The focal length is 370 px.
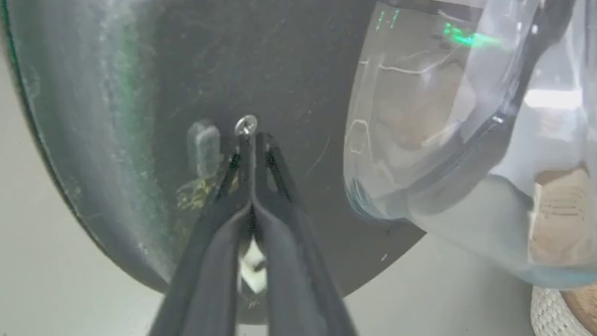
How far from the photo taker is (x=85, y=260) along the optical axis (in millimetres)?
668

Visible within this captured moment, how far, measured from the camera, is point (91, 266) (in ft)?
2.18

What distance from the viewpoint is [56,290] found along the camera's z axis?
2.102 feet

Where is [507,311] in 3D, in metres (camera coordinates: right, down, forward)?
(0.294, 0.201, 0.569)

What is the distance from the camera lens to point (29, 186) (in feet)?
2.51

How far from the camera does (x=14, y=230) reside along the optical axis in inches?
28.03

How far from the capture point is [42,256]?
684 mm

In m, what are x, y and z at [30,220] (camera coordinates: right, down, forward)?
(-0.549, 0.112, 0.722)

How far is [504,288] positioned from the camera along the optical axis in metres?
0.59

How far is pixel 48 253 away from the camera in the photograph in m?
0.69

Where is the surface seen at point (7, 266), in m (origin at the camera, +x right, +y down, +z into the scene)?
(-0.548, 0.190, 0.664)

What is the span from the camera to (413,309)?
0.58 meters
